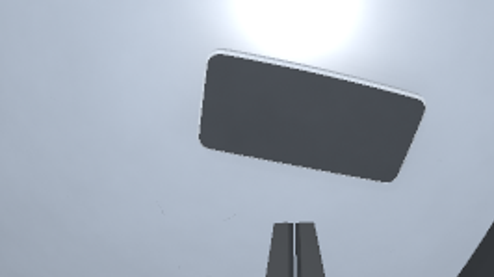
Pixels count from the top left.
Need to know: does aligning with the spot at pixel (444, 52) require a leftward move of the jaws?
Answer: No.
Would you say the phone seen at (307, 116) is less than 140 mm from the gripper's fingertips?
Answer: Yes.
I need to center on the spot at pixel (0, 123). Shift left or right?
Answer: left
how far in front of the tool tip is the spot at pixel (0, 123), along the approach
I need it in mm. Leave out the unit.
Answer: 109
In the picture from the camera on the wrist, what's the up/down difference between the spot at pixel (0, 123) and the gripper's direction line? I need it in mm. Leave out the unit. Count up as positive.
Answer: 9
tcp to the spot at pixel (444, 52) along the approach axis, how far
I need it in mm. Leave out the unit.
Answer: 103
